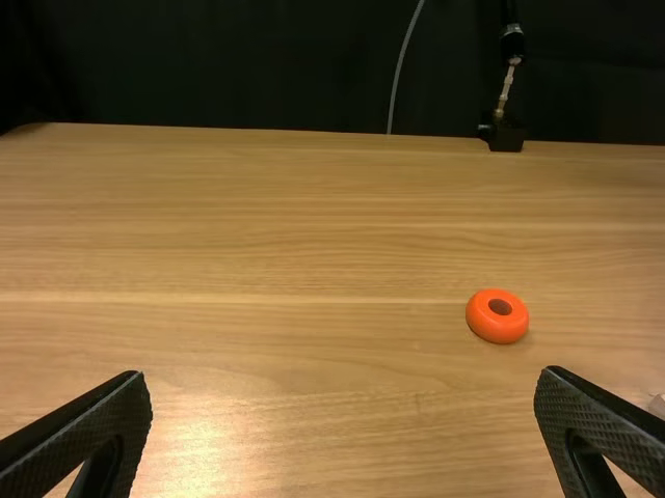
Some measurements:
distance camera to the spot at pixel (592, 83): 67.8 cm
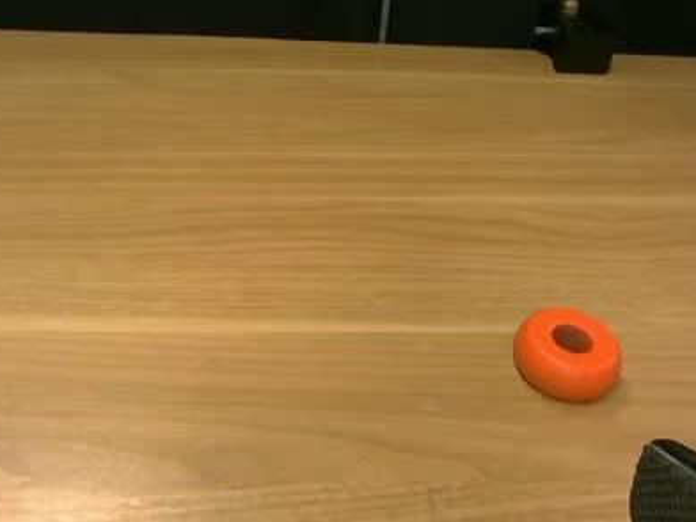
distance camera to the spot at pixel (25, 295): 30.9 cm
